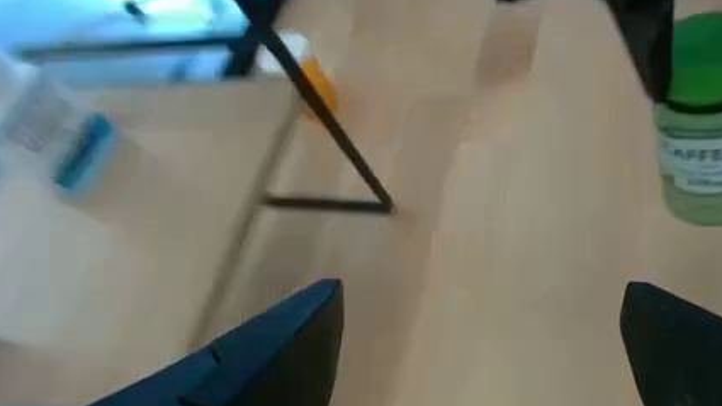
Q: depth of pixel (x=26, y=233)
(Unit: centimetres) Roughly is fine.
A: 34 cm
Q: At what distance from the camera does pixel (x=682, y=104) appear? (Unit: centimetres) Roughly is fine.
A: 22 cm
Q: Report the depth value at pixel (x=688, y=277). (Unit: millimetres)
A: 313 mm
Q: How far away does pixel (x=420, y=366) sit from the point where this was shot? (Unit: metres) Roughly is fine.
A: 0.35 m
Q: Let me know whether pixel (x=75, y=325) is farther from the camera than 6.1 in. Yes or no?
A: yes
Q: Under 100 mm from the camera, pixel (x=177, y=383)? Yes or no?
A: yes
